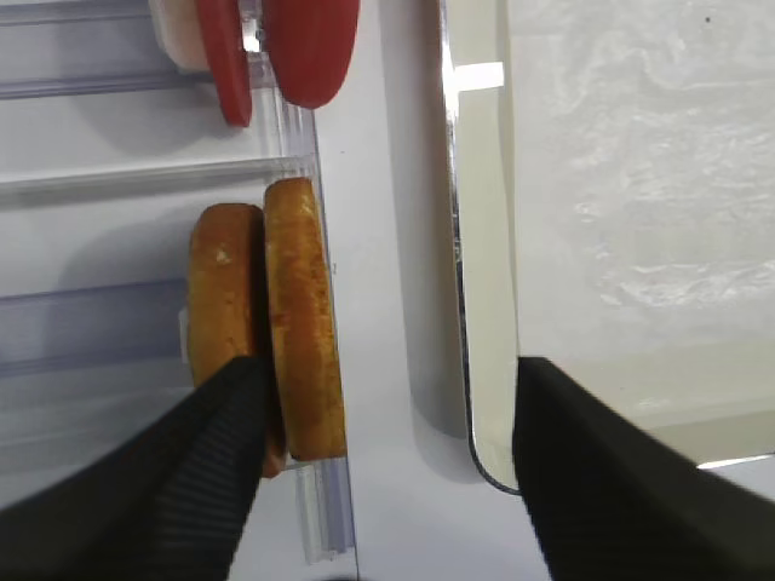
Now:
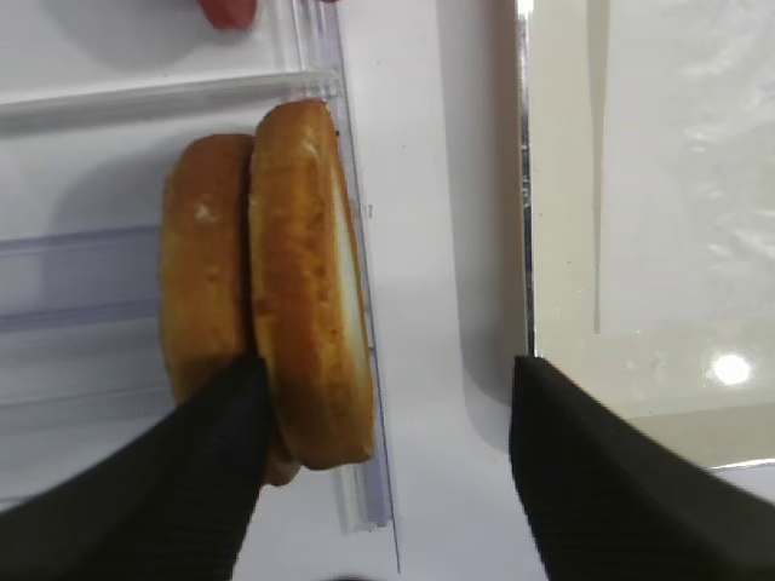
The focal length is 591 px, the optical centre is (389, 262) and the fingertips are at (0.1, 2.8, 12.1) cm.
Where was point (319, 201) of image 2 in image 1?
[317, 246]
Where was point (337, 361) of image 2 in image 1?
[332, 359]
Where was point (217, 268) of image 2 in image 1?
[233, 294]
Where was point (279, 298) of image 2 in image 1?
[290, 313]
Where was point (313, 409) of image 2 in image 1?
[312, 398]
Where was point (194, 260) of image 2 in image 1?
[216, 289]
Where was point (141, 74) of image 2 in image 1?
[150, 158]
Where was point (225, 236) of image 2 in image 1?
[238, 272]
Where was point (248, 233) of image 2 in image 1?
[265, 268]
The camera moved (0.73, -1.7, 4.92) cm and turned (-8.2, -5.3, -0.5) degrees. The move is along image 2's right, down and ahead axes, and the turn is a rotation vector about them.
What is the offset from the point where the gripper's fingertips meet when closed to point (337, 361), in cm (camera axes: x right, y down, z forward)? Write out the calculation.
In image 1: (332, 359)
Lens distortion: small
Without the rotation = (332, 359) rotated by (8.2, 5.3, 0.5) degrees = (387, 273)
Disparity in y = 273 − 361 = -88 px
Pixels from centre = 273 − 262 = 11 px
Depth = (focal length × move down − pixels from centre × move ahead) ÷ disparity = (591 × (-1.7) − 11 × 4.92) ÷ (-88) = (-1004.7 − 54.12) ÷ (-88) = -1058.82 ÷ (-88) = 12.0 cm
Right of the camera = (x − centre x) × depth ÷ focal length = (337 − 389) × 12.0 ÷ 591 = -1.1 cm
Down from the camera = (y − centre y) × depth ÷ focal length = (361 − 262) × 12.0 ÷ 591 = 2.0 cm
Offset = (right, down, depth) − fingertips = (-1.1, 2.0, 12.0) − (0.1, 2.8, 12.1) = (-1.2, -0.8, -0.1) cm
Between the fingers? yes
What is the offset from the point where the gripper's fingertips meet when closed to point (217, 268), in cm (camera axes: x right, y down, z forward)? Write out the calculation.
In image 1: (233, 294)
Lens distortion: small
Without the rotation = (233, 294) rotated by (8.2, 5.3, 0.5) degrees = (290, 208)
Disparity in x = 290 − 217 = 73 px
Pixels from centre = 290 − 389 = -99 px
Depth = (focal length × move right − pixels from centre × move ahead) ÷ disparity = (591 × 0.73 − (-99) × 4.92) ÷ 73 = (431.43 − (-487.08)) ÷ 73 = 918.51 ÷ 73 = 12.6 cm
Right of the camera = (x − centre x) × depth ÷ focal length = (217 − 389) × 12.6 ÷ 591 = -3.7 cm
Down from the camera = (y − centre y) × depth ÷ focal length = (268 − 262) × 12.6 ÷ 591 = 0.1 cm
Offset = (right, down, depth) − fingertips = (-3.7, 0.1, 12.6) − (0.1, 2.8, 12.1) = (-3.8, -2.7, 0.5) cm
Between the fingers? no
